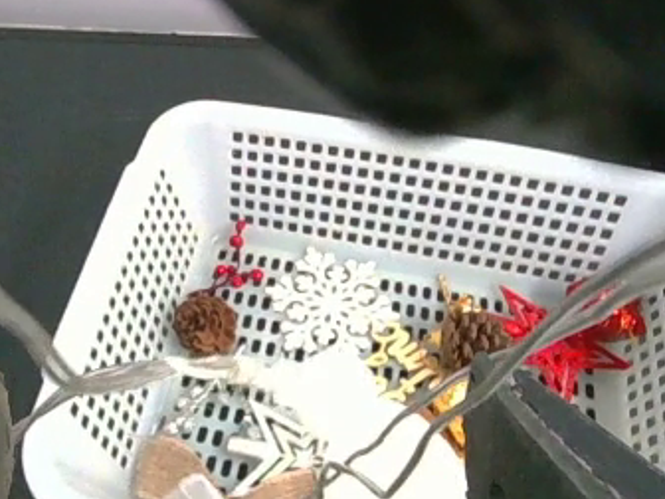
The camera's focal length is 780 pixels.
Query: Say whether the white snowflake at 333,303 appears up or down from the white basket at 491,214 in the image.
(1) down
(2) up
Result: 1
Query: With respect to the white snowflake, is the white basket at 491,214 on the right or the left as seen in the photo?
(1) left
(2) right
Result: 2
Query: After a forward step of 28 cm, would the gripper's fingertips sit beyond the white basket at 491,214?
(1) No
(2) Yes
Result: 1
